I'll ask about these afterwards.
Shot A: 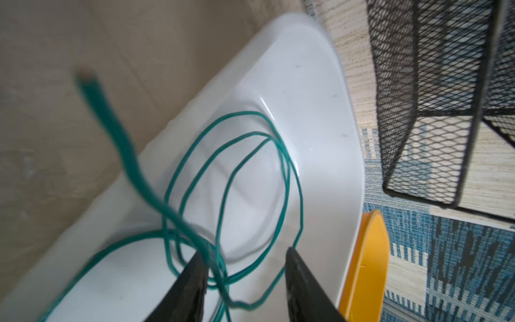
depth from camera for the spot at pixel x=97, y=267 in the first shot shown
86 mm
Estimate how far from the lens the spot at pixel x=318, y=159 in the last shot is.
165 mm
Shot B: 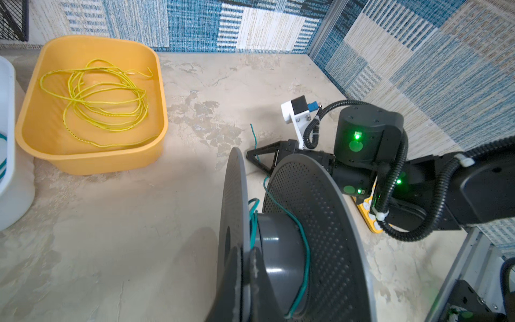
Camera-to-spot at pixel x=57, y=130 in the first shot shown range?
76 mm
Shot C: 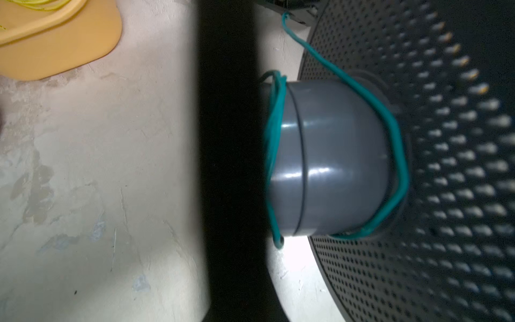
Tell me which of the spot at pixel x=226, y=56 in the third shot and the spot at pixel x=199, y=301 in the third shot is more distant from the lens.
the spot at pixel x=226, y=56 in the third shot
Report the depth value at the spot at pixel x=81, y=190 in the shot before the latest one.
254 mm
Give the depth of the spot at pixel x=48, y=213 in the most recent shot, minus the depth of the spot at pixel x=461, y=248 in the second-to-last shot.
-228 mm
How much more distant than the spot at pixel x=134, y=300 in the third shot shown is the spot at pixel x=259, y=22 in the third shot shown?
47 mm
